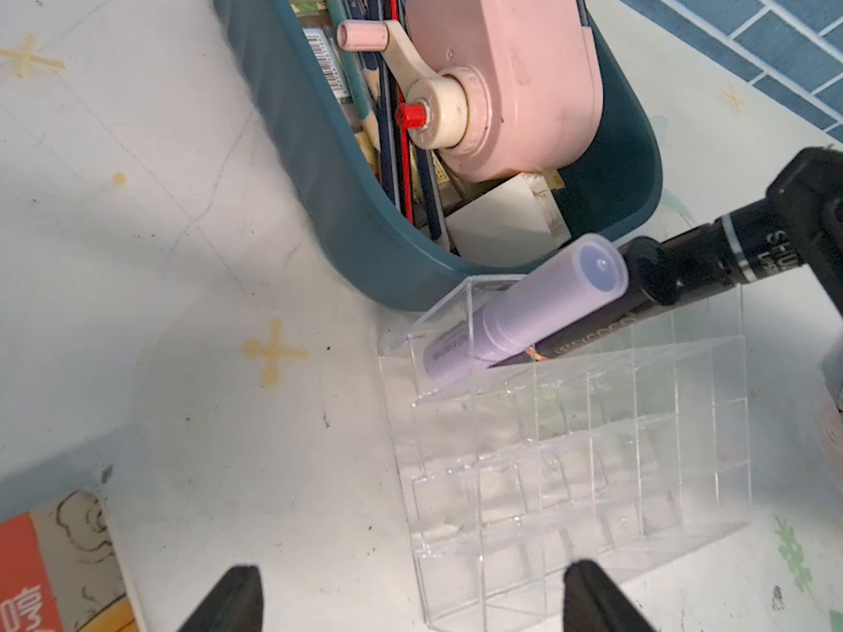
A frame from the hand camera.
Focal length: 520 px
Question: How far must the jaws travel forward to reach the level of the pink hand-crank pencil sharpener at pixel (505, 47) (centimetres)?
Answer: Around 14.8 centimetres.

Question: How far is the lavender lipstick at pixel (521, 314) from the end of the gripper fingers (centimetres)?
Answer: Around 8.0 centimetres.

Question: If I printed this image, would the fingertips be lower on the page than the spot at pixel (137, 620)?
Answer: No.

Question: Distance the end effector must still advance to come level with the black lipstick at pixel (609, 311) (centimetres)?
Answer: Around 6.7 centimetres.

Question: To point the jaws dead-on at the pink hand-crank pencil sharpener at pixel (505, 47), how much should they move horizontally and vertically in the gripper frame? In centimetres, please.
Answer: Right 3.5 centimetres, then up 7.2 centimetres.

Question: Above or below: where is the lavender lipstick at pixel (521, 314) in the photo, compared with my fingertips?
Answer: Above.

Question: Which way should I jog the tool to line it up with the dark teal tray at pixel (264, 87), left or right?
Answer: Left.

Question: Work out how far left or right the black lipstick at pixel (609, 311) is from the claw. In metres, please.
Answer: Right 0.057 metres.

